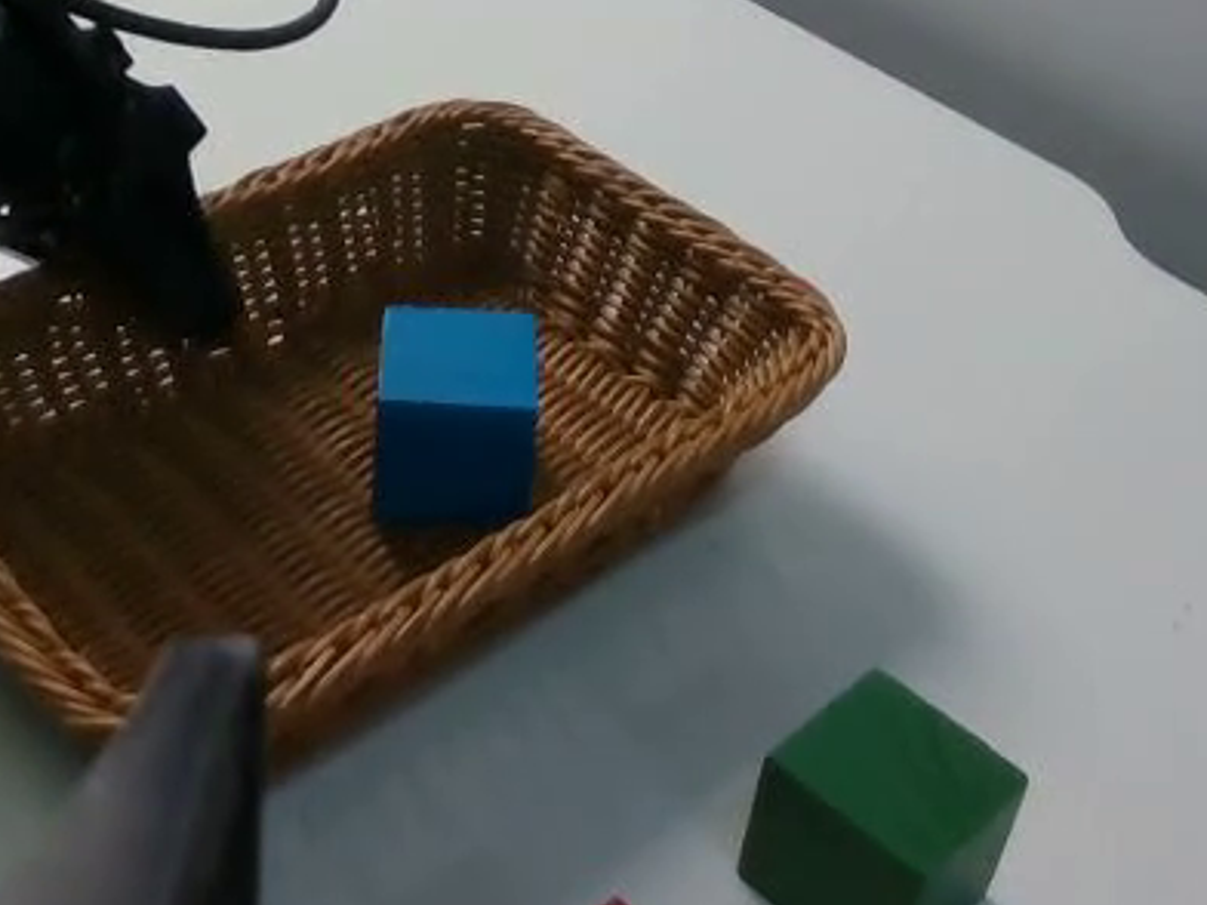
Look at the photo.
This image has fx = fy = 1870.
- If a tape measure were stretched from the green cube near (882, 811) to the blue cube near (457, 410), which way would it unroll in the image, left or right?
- Left.
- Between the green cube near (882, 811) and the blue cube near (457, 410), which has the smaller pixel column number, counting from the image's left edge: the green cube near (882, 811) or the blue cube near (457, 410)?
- The blue cube.
